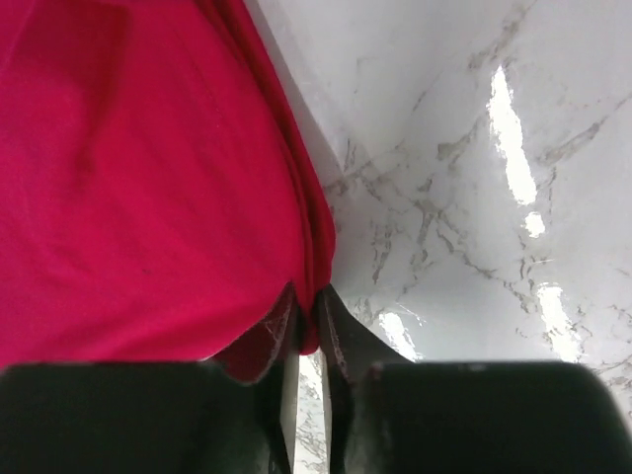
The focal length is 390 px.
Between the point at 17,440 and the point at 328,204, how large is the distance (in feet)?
0.355

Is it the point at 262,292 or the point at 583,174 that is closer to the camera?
the point at 583,174

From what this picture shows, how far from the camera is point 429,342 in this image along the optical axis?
0.151 m

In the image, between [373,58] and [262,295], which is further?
[262,295]

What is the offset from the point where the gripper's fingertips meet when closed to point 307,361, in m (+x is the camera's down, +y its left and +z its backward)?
(0.036, 0.001, -0.028)

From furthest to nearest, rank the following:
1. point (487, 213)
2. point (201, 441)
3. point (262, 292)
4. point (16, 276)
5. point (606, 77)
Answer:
point (16, 276) → point (262, 292) → point (487, 213) → point (606, 77) → point (201, 441)

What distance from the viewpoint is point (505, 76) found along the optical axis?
98 millimetres

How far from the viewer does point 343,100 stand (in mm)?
111

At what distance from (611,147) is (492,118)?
31 millimetres

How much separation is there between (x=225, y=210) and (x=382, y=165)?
0.189ft

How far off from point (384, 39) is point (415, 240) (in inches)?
2.45

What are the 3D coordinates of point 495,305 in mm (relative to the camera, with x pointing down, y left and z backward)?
(24, -63, -135)

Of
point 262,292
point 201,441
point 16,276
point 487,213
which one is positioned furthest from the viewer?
point 16,276

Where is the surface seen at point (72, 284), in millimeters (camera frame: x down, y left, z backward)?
(23, 118, -186)

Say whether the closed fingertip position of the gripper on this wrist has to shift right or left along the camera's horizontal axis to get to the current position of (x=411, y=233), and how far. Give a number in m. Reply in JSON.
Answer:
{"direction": "right", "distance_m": 0.034}

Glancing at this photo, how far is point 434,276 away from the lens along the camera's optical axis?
13.5 centimetres

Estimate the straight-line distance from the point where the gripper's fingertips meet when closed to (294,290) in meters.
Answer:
0.010

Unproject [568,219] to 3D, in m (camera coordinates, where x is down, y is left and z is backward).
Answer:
(-0.005, -0.075, -0.112)

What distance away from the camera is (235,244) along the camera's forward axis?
0.475 ft

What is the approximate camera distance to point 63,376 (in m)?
0.033

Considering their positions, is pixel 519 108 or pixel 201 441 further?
pixel 519 108

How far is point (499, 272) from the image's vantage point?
0.417ft

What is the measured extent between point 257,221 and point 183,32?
6.2 centimetres

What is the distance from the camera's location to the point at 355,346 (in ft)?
0.288

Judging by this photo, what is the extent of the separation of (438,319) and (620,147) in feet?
0.254

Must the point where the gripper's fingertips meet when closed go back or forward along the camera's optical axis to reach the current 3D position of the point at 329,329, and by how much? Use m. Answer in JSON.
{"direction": "back", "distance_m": 0.044}

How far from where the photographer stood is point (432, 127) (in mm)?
109
